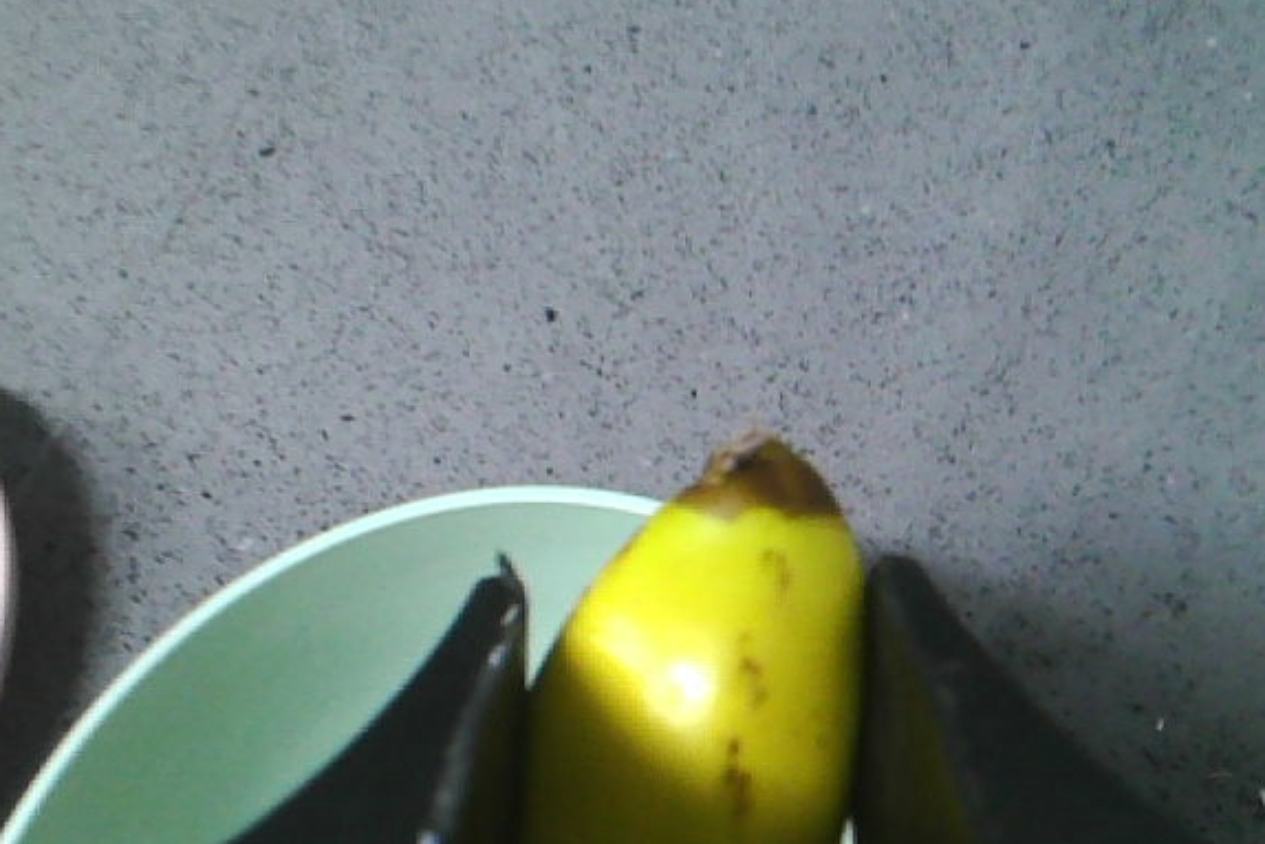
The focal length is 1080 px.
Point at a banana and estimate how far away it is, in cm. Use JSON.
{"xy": [697, 688], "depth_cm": 8.8}
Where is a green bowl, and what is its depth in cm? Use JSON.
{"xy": [269, 677], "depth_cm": 22.6}
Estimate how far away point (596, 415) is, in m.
0.32
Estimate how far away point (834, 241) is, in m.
0.34
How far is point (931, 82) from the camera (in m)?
0.37
